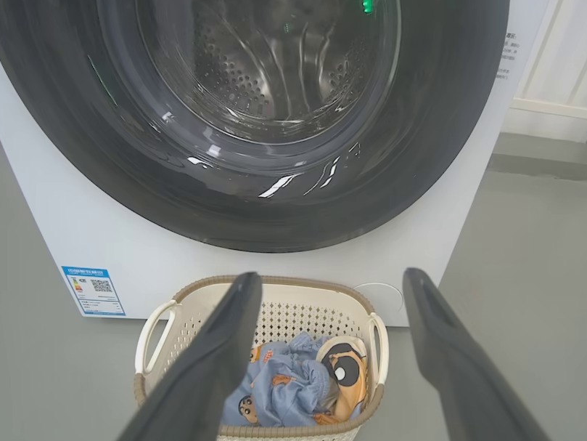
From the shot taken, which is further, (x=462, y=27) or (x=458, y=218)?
(x=458, y=218)

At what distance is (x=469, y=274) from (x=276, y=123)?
0.548 metres

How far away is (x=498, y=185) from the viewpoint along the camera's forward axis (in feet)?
3.584

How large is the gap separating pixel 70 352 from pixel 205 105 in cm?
41.8

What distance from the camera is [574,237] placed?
0.865 m

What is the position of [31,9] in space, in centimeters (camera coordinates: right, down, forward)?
(-22.7, -18.3, 32.9)

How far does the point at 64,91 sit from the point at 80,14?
0.072 metres

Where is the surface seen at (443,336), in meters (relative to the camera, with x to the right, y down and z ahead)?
(0.033, 0.026, 0.076)

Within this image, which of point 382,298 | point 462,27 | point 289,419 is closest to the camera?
point 462,27

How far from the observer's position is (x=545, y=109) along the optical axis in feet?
3.715

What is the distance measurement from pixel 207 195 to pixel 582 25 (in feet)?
4.266

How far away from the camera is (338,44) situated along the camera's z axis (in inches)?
15.07

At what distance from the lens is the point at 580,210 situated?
0.990 metres

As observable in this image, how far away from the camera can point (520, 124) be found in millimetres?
1286

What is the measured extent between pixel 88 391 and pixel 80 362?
0.176 ft

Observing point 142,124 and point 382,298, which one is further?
point 382,298

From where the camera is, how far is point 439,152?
0.365 meters

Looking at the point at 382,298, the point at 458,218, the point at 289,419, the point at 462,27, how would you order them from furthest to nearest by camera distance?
1. the point at 382,298
2. the point at 458,218
3. the point at 289,419
4. the point at 462,27

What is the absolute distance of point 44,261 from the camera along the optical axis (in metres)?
0.717

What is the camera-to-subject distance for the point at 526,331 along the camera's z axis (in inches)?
24.10

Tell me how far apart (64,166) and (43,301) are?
32.4 centimetres

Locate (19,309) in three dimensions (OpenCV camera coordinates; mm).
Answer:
(-441, 144, 629)

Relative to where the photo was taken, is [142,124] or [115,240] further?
[115,240]
